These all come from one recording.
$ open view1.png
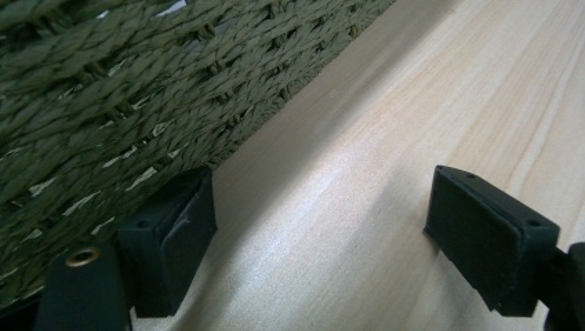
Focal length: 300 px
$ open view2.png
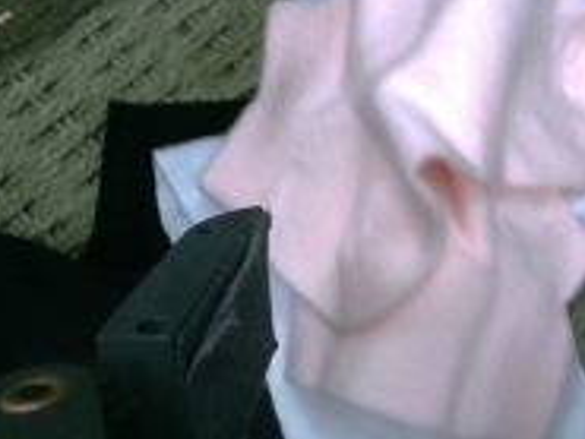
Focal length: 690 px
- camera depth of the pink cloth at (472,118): 14.2 cm
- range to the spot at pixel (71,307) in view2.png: 18.9 cm
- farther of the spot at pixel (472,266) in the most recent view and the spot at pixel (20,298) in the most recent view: The spot at pixel (20,298) in the most recent view
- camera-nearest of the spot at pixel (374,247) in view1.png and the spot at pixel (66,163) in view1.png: The spot at pixel (66,163) in view1.png
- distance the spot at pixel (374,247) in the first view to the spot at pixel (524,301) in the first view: 5.4 cm
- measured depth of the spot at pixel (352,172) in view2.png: 16.1 cm
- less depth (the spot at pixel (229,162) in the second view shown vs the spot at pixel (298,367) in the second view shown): The spot at pixel (298,367) in the second view shown
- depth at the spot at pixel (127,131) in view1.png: 9.2 cm
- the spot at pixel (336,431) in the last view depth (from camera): 17.0 cm
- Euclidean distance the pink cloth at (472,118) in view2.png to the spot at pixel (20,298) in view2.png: 12.7 cm
